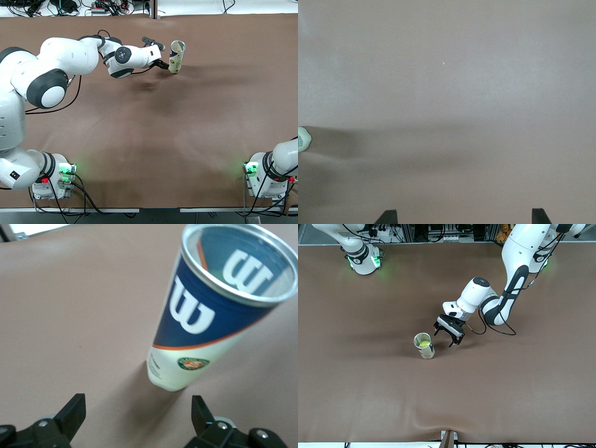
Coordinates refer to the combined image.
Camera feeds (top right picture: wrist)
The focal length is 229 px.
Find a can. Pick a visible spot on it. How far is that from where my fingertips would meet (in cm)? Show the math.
Where the fingertips would meet: pixel (465, 212), depth ≈ 16.4 cm
Can: pixel (299, 140), depth ≈ 57.6 cm
Ahead = object depth − fingertip depth = 57.6 − 16.4 = 41.2 cm
Right of the fingertips ≈ -45.1 cm
Down from the fingertips ≈ -3.4 cm
Distance = √(ahead² + right² + down²) = √(41.2² + (-45.1)² + (-3.4)²) = 61.2 cm
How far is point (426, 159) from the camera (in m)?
0.654
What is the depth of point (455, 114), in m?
0.643
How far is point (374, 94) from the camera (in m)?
0.625
